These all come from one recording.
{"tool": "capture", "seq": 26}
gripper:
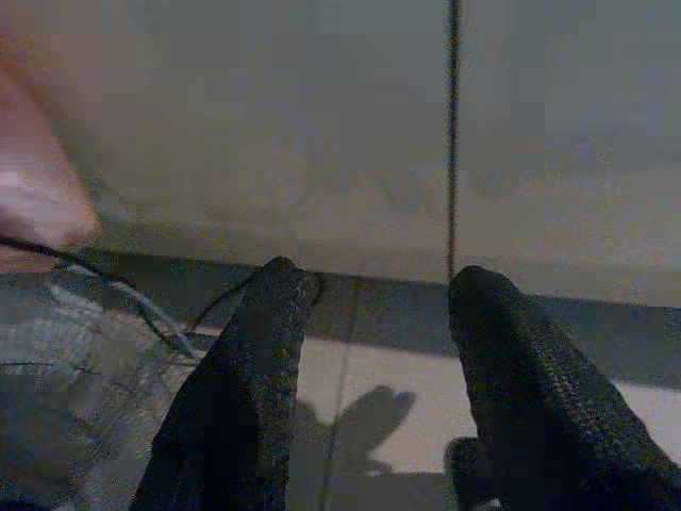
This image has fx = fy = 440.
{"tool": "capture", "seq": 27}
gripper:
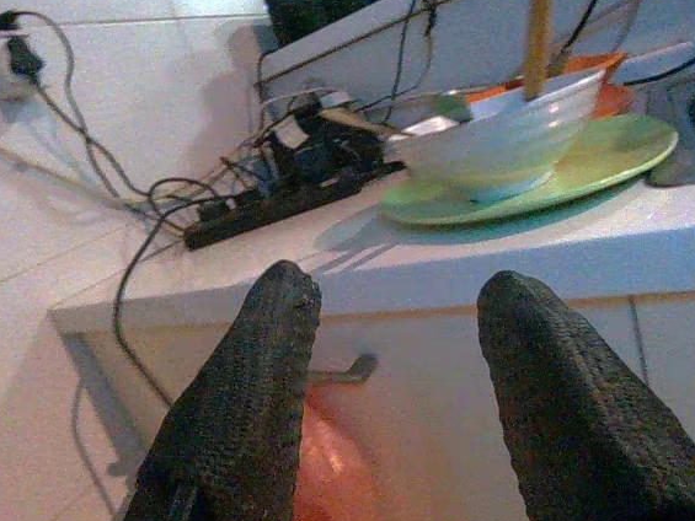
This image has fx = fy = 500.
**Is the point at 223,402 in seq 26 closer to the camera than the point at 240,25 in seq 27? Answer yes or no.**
Yes.

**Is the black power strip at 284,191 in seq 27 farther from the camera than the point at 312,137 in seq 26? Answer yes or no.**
Yes.

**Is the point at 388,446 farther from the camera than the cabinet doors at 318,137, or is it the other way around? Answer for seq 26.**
The point at 388,446.

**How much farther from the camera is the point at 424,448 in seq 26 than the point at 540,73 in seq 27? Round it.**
12 inches.

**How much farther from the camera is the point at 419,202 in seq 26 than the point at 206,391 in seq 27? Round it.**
12 inches.

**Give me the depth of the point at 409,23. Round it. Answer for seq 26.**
8 inches.

